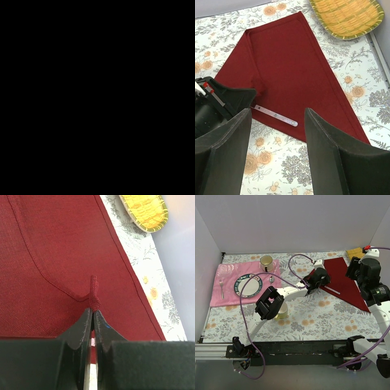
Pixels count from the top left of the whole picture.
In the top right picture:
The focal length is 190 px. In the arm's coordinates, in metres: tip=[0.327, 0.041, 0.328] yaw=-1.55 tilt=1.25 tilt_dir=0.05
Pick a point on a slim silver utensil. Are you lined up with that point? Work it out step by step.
Slim silver utensil: at (278, 116)
Spot straight below the gripper: (293, 146)
Offset right in the image ≈ -0.037 m
Offset up in the image ≈ 0.071 m
Image right, in the arm's axes = (cos(yaw), sin(yaw)) = (cos(-1.55), sin(-1.55)) = (0.021, -1.000)
Image up, in the arm's axes = (-sin(yaw), cos(yaw)) = (1.000, 0.021)
Move = offset right * image right + offset up * image up = -0.037 * (0.021, -1.000) + 0.071 * (1.000, 0.021) = (0.070, 0.038) m
New position = tip + move = (0.327, 0.041) + (0.070, 0.038) = (0.397, 0.079) m
Distance to move = sqrt(0.070^2 + 0.038^2) = 0.080 m
Lined up (within 0.02 m)? 0.080 >= 0.02, so no
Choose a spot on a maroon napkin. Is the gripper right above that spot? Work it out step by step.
Maroon napkin: at (288, 59)
Spot straight below the gripper: (293, 146)
Offset right in the image ≈ -0.009 m
Offset up in the image ≈ 0.231 m
Image right, in the arm's axes = (cos(yaw), sin(yaw)) = (cos(-1.55), sin(-1.55)) = (0.021, -1.000)
Image up, in the arm's axes = (-sin(yaw), cos(yaw)) = (1.000, 0.021)
Move = offset right * image right + offset up * image up = -0.009 * (0.021, -1.000) + 0.231 * (1.000, 0.021) = (0.231, 0.014) m
New position = tip + move = (0.327, 0.041) + (0.231, 0.014) = (0.558, 0.055) m
Distance to move = sqrt(0.231^2 + 0.014^2) = 0.231 m
Lined up (within 0.02 m)? 0.231 >= 0.02, so no
